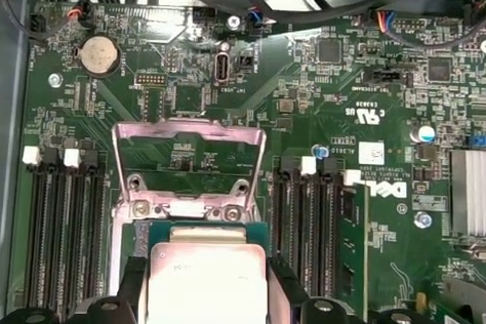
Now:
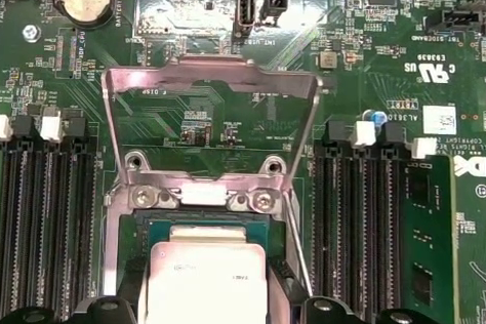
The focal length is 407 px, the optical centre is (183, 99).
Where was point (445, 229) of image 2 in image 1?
[361, 238]
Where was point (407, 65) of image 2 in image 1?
[347, 109]
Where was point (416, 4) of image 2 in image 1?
[356, 61]
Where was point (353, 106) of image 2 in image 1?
[304, 141]
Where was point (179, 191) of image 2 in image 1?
[168, 206]
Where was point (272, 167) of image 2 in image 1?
[241, 188]
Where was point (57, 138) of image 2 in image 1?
[76, 165]
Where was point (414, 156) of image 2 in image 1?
[345, 183]
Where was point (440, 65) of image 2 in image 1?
[373, 110]
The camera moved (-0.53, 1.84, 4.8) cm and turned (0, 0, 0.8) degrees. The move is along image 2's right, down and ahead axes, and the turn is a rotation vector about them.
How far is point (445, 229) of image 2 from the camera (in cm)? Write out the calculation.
Same point in image 1: (361, 238)
Lens distortion: small
With the camera's turn undone = (361, 238) rotated by (0, 0, -0.8) degrees = (363, 236)
Shift in x = 363 − 445 = -82 px
Pixels from centre = 363 − 183 = 180 px
Depth = (focal length × move right − pixels from centre × move ahead) ÷ shift = (407 × (-0.53) − 180 × 4.8) ÷ (-82) = (-215.71 − 864) ÷ (-82) = -1079.71 ÷ (-82) = 13.2 cm
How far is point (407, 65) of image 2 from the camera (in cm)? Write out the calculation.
Same point in image 1: (347, 109)
Lens distortion: small
With the camera's turn undone = (347, 109) rotated by (0, 0, -0.8) degrees = (347, 107)
Shift in x = 347 − 407 = -60 px
Pixels from centre = 347 − 183 = 164 px
Depth = (focal length × move right − pixels from centre × move ahead) ÷ shift = (407 × (-0.53) − 164 × 4.8) ÷ (-60) = (-215.71 − 787.2) ÷ (-60) = -1002.91 ÷ (-60) = 16.7 cm
